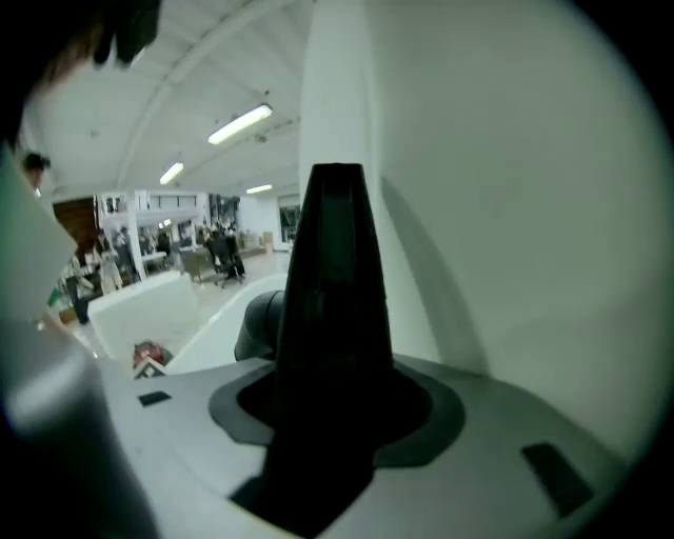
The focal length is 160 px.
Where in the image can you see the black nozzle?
(332,306)

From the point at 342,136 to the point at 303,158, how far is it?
0.363 ft

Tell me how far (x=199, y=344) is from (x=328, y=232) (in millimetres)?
1011

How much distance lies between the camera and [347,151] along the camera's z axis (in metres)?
0.313

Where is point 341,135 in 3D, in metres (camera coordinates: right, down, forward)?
(0.010, -0.316, 0.305)

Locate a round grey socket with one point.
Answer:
[259,321]

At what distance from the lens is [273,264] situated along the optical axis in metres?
4.645

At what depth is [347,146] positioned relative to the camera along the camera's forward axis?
31.0cm

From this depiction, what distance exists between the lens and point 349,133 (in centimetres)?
29.9

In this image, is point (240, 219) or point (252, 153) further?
point (240, 219)

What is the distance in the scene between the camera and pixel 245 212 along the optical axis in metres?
4.971

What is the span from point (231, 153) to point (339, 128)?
4.472 meters

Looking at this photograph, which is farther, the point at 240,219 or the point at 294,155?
the point at 240,219

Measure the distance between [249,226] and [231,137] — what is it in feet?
10.495

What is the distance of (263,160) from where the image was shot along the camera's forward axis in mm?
3575

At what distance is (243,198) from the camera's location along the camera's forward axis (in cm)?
481.4

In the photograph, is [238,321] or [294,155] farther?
[294,155]

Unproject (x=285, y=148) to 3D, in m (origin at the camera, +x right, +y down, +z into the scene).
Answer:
(-1.236, -2.929, 3.177)

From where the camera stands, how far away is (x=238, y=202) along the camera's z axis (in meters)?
4.784
